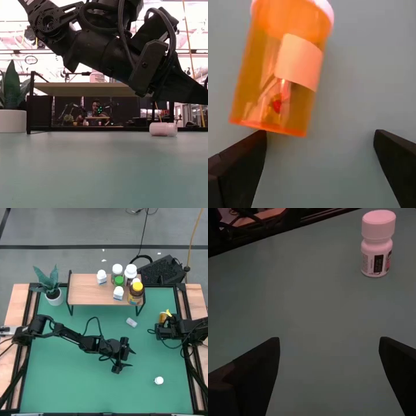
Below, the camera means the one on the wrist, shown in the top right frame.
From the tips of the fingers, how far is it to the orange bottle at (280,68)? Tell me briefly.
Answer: 49 mm, roughly.
